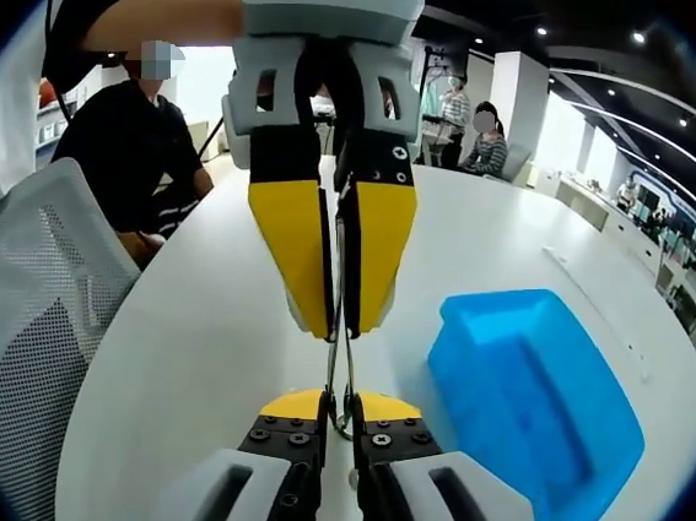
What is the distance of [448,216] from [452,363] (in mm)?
312

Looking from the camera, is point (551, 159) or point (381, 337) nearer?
point (381, 337)

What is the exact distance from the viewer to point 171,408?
0.364ft

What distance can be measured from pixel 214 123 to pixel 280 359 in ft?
14.59

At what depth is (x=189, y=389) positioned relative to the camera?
12.6 cm

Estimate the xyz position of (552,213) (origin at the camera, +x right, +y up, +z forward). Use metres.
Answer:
(0.605, 0.148, 0.581)

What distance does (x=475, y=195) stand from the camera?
0.54m

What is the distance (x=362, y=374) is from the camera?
15.5cm

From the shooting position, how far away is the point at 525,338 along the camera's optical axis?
0.592 ft

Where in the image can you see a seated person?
(131,147)

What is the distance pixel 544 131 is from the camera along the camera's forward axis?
3.16 metres

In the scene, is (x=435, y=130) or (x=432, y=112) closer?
(x=432, y=112)

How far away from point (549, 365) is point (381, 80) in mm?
231

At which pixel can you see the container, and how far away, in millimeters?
(538,391), 141 millimeters

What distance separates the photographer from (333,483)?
0.10 meters

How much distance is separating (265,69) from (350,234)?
7.4 centimetres

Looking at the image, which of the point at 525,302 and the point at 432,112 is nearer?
the point at 525,302

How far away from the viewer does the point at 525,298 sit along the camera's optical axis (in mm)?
164

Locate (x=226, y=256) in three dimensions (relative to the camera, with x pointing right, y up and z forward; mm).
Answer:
(-125, 5, 247)
